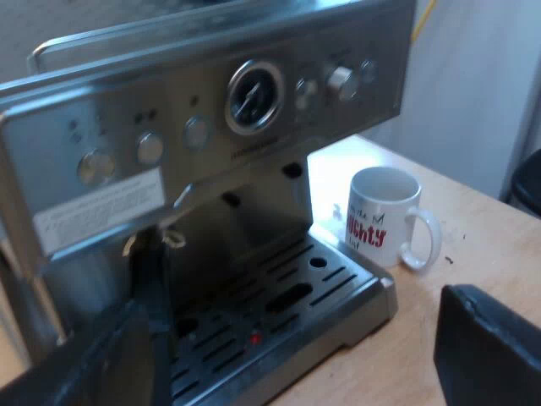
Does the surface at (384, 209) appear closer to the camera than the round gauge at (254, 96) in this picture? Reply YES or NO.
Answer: NO
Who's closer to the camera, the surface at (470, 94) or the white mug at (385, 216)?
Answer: The white mug at (385, 216) is closer.
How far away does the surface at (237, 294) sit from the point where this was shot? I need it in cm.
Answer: That's 49.2 cm.
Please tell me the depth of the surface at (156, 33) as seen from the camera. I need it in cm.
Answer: It's roughly 26.8 cm from the lens.
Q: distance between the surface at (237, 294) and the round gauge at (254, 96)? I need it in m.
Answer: Roughly 0.235 m in a straight line.
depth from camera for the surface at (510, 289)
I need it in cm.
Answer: The surface at (510, 289) sits about 58.1 cm away.
